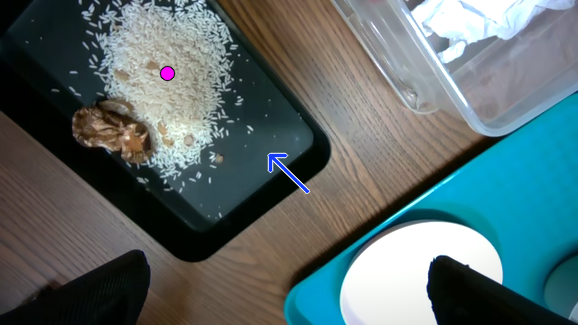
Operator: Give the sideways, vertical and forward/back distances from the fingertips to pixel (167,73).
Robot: Move the gripper 0.109 metres left, 0.030 metres up and 0.198 metres forward.
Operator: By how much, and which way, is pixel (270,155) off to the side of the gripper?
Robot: About 0.020 metres left, I think.
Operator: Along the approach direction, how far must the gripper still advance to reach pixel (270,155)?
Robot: Around 0.197 metres forward.
